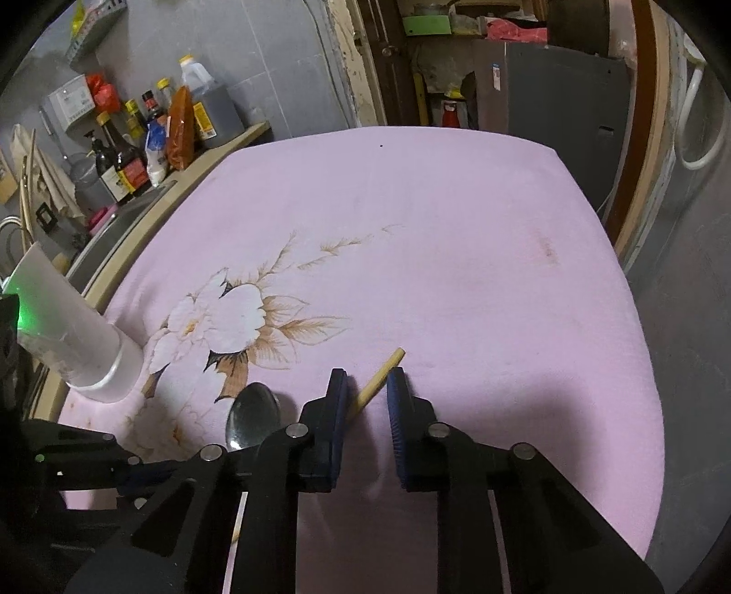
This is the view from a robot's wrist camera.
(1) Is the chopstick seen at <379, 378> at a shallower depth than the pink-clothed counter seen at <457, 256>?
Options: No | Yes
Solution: Yes
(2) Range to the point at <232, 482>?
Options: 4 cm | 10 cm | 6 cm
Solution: 6 cm
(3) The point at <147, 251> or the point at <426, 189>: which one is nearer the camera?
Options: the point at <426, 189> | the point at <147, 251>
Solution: the point at <426, 189>
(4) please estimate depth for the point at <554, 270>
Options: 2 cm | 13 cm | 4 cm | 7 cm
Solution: 13 cm
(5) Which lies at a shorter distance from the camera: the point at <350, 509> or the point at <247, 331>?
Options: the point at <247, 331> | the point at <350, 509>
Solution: the point at <350, 509>
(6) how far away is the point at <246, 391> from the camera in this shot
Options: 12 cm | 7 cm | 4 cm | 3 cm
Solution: 12 cm
